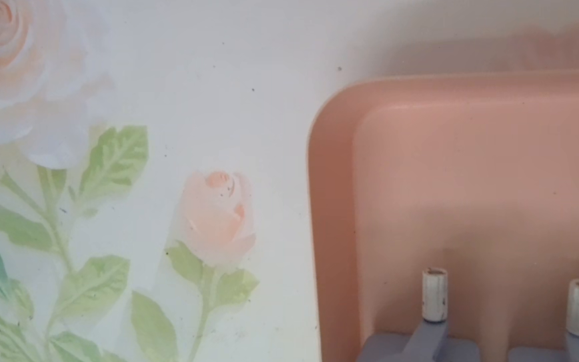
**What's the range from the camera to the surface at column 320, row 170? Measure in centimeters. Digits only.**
18.6

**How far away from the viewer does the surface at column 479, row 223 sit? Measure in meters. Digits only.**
0.190

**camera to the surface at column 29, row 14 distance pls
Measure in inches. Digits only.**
10.5

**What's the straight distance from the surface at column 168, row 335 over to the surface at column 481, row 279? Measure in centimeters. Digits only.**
17.5

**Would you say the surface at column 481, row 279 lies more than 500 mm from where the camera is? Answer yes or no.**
no

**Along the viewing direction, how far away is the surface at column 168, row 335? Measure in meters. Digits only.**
0.269

